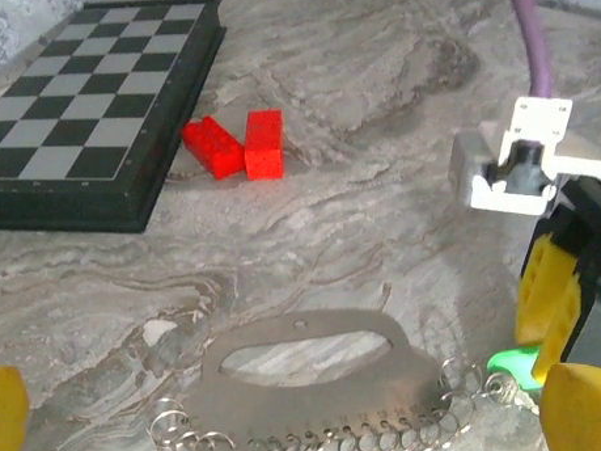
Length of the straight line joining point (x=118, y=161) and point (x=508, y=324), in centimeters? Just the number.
29.7

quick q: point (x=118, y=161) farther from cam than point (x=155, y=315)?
yes

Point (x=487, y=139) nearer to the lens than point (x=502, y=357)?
yes

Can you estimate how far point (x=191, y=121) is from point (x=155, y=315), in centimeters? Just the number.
22.4

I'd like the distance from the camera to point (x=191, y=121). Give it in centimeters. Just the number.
49.3

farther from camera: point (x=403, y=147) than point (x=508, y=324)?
yes

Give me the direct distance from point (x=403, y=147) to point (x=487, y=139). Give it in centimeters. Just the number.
22.6

